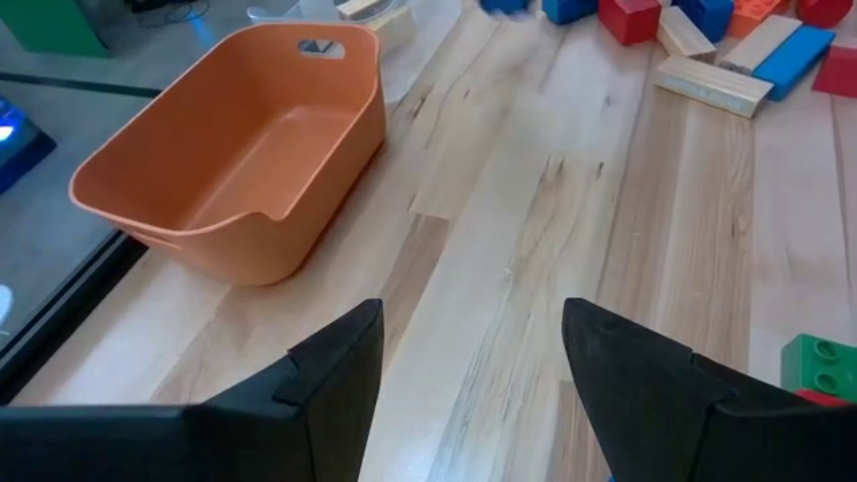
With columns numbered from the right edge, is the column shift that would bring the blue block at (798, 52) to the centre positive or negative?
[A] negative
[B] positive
[B] positive
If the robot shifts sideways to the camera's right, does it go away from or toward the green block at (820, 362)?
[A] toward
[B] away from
[A] toward
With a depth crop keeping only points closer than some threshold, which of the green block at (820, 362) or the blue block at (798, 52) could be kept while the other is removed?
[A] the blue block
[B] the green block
[B] the green block
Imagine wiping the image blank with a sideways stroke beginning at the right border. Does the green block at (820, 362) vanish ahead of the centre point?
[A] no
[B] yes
[B] yes
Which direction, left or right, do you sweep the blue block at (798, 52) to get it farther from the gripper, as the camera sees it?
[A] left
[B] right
[B] right
